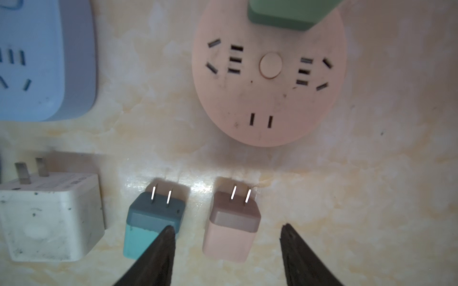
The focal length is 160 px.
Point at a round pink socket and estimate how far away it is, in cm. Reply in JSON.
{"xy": [268, 99], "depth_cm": 10.7}
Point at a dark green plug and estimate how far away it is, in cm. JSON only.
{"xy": [292, 15], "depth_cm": 8.2}
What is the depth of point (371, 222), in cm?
16.6
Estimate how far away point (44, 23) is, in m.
0.09
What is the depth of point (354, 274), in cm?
17.9
